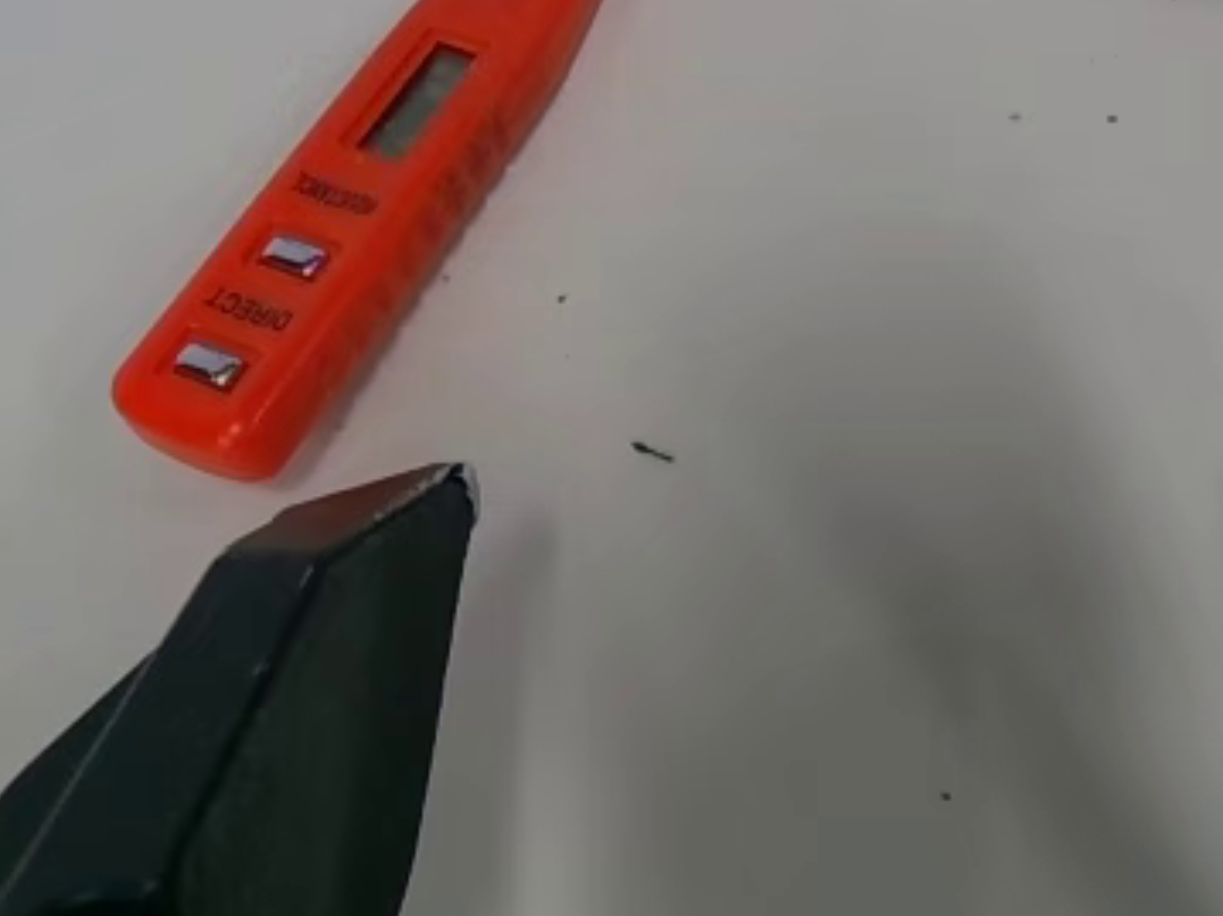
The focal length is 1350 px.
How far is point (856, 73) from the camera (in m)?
0.150
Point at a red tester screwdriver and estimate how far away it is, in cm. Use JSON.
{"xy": [407, 134], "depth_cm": 13.7}
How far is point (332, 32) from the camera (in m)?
0.152
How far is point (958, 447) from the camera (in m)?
0.132
